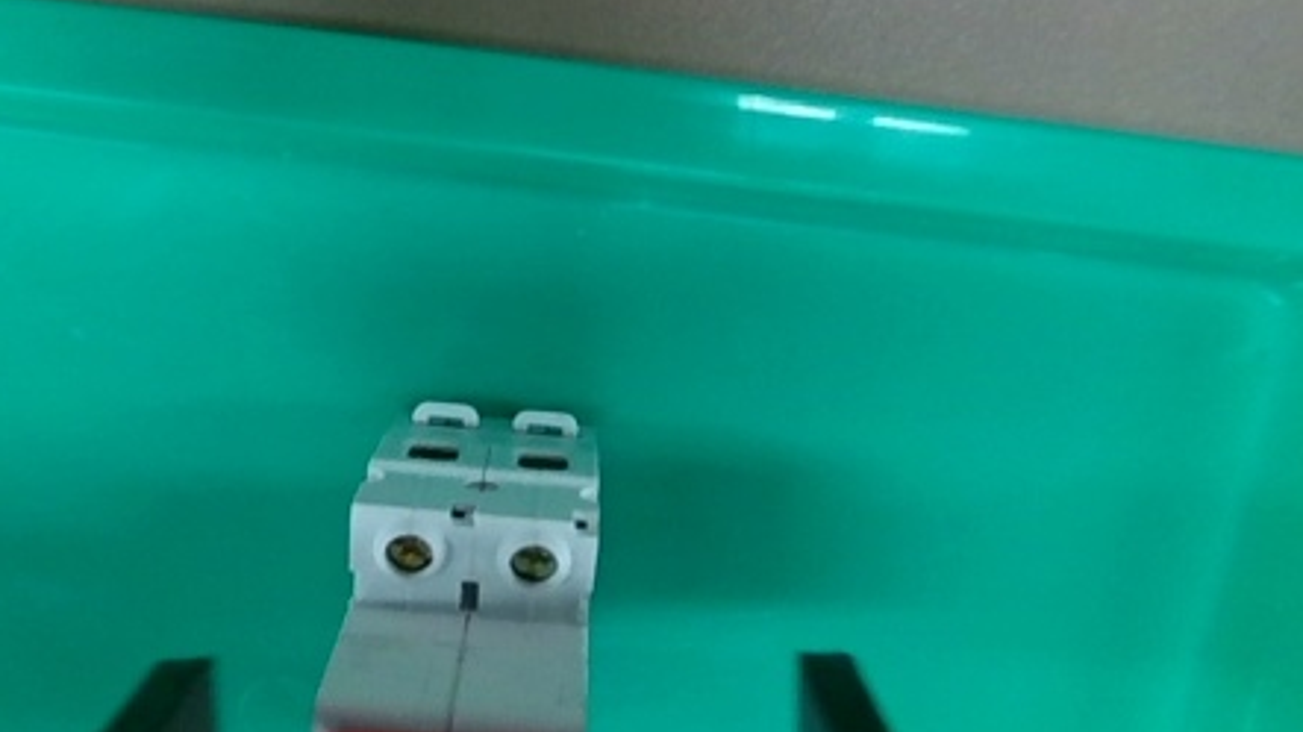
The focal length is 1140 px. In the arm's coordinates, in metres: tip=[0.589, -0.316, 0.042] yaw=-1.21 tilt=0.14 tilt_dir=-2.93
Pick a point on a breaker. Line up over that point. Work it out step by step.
Breaker: at (451, 698)
Going straight down, the gripper lands at: (505, 689)
Offset right in the picture ~ -0.006 m
Offset up in the picture ~ 0.008 m
Picture right, in the arm's axes = (cos(yaw), sin(yaw)) = (cos(-1.21), sin(-1.21)) = (0.353, -0.936)
Picture up, in the arm's axes = (-sin(yaw), cos(yaw)) = (0.936, 0.353)
Move = offset right * picture right + offset up * picture up = -0.006 * (0.353, -0.936) + 0.008 * (0.936, 0.353) = (0.005, 0.008) m
New position = tip + move = (0.589, -0.316) + (0.005, 0.008) = (0.594, -0.308) m
Length of the move = sqrt(0.005**2 + 0.008**2) = 0.009 m
Lined up to begin with (within 0.02 m)? 0.009 < 0.02, so yes
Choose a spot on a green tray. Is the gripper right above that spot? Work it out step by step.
Green tray: at (39, 307)
Going straight down, the gripper lands at: (505, 689)
Offset right in the picture ~ -0.085 m
Offset up in the picture ~ 0.045 m
Picture right, in the arm's axes = (cos(yaw), sin(yaw)) = (cos(-1.21), sin(-1.21)) = (0.353, -0.936)
Picture up, in the arm's axes = (-sin(yaw), cos(yaw)) = (0.936, 0.353)
Move = offset right * picture right + offset up * picture up = -0.085 * (0.353, -0.936) + 0.045 * (0.936, 0.353) = (0.012, 0.095) m
New position = tip + move = (0.589, -0.316) + (0.012, 0.095) = (0.601, -0.221) m
Length of the move = sqrt(0.012**2 + 0.095**2) = 0.096 m
Lined up (within 0.02 m)? 0.096 >= 0.02, so no
